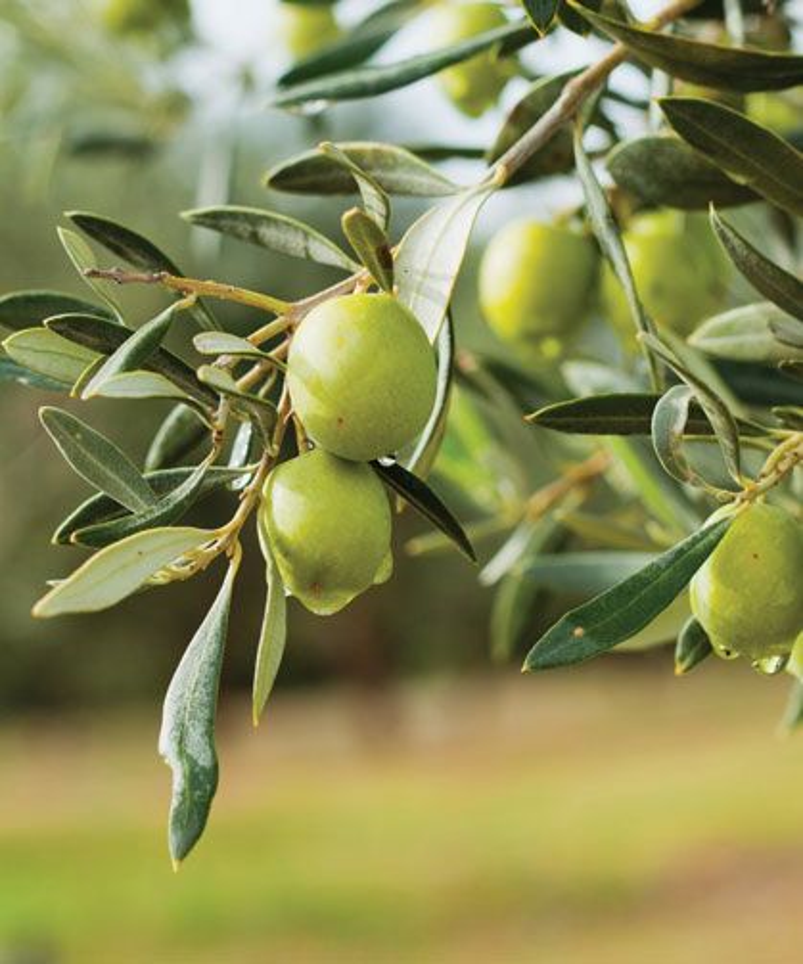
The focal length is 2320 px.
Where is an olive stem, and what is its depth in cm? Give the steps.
Location: (192, 288)
Edges: (87, 269), (290, 305)
Apparent size = sqrt((290 - 87)^2 + (305 - 269)^2) = 206 px
True size: about 3.1 cm
Depth = focal length * true size / apparent size = 2320 * 3.1 / 206 = 34.9 cm
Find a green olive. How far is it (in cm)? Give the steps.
Location: (361, 376)
Edges: (353, 296), (370, 459)
Apparent size = sqrt((370 - 353)^2 + (459 - 296)^2) = 164 px
True size: about 2.3 cm
Depth = focal length * true size / apparent size = 2320 * 2.3 / 164 = 32.5 cm
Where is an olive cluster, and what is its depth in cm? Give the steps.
Location: (347, 432)
Edges: (313, 608), (378, 294)
Apparent size = sqrt((378 - 313)^2 + (608 - 294)^2) = 321 px
True size: about 4.6 cm
Depth = focal length * true size / apparent size = 2320 * 4.6 / 321 = 33.2 cm
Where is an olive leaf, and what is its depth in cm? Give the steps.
Location: (194, 725)
Edges: (175, 863), (236, 560)
Apparent size = sqrt((236 - 175)^2 + (863 - 560)^2) = 309 px
True size: about 4.5 cm
Depth = focal length * true size / apparent size = 2320 * 4.5 / 309 = 33.8 cm
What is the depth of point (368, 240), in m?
0.339
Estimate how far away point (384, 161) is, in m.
0.403
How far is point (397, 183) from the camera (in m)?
0.398
